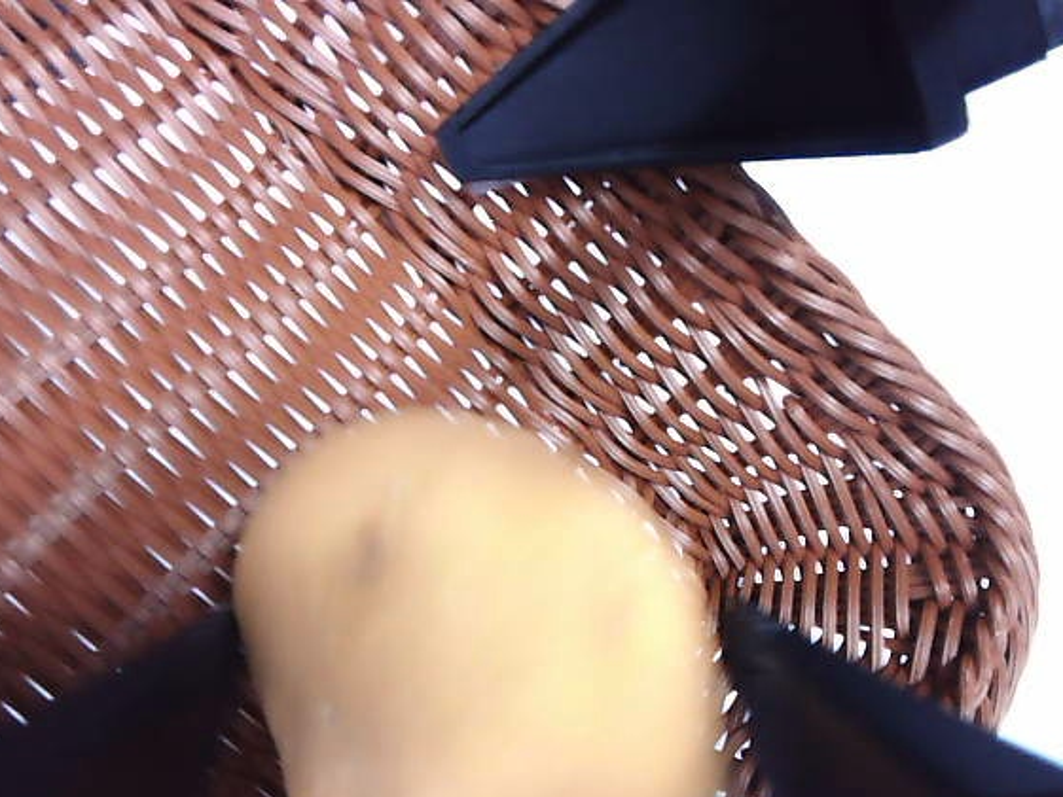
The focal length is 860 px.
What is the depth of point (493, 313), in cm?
18.9
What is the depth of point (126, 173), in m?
0.168
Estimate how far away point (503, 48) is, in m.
0.157
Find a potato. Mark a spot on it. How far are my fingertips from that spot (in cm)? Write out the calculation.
Where the fingertips would meet: at (485, 629), depth ≈ 13.3 cm
Potato: at (472, 644), depth ≈ 10.6 cm
Forward = object depth - fingertip depth = 10.6 - 13.3 = -2.7 cm
Right of the fingertips ≈ -0.2 cm
Down from the fingertips ≈ -0.4 cm
Straight-line distance = √(forward² + right² + down²) = √((-2.7)² + (-0.2)² + (-0.4)²) = 2.7 cm
